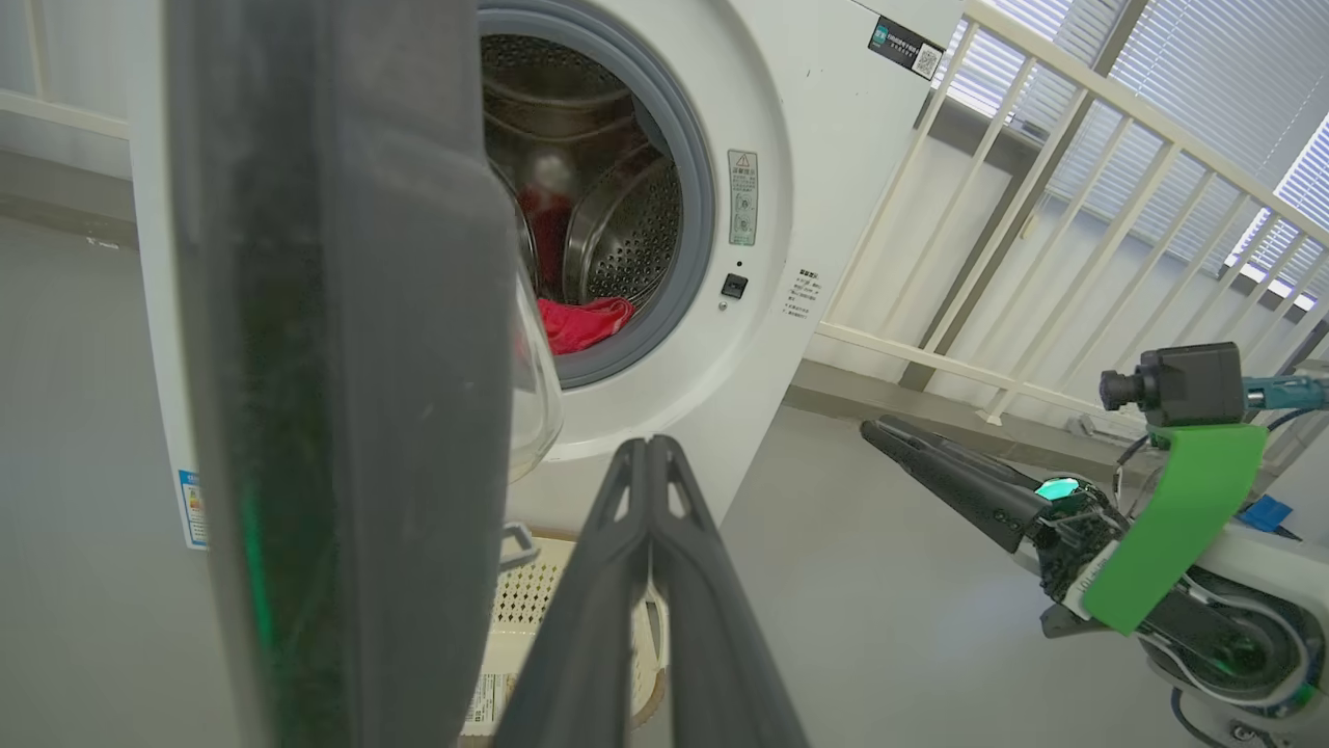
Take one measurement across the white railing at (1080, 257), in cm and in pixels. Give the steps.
Real span ≈ 82.9 cm
Edges: (997, 422), (1156, 109)
Apparent span = √((1156 − 997)² + (422 − 109)²) = 351 px
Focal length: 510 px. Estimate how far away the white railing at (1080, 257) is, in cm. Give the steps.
Depth = focal length × real span ÷ apparent span = 510 × 82.9 ÷ 351 = 120.5 cm
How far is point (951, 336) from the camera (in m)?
1.37
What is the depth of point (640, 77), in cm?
38.5
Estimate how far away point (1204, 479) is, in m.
0.16
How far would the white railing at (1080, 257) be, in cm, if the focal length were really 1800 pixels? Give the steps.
Depth = focal length × real span ÷ apparent span = 1800 × 82.9 ÷ 351 = 425.1 cm
